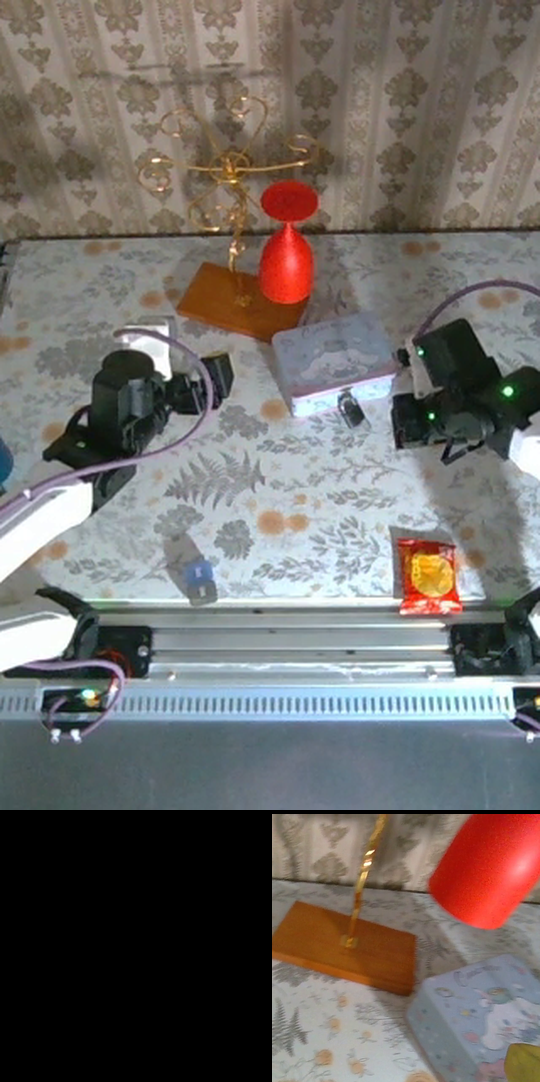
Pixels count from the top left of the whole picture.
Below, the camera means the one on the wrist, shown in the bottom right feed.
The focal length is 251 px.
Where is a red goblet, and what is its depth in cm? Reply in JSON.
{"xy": [495, 865], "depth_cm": 18.4}
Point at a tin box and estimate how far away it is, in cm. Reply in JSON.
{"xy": [488, 1021], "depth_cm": 27.3}
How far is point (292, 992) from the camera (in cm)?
32.3
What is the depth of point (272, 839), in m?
0.428
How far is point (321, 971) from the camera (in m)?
0.350
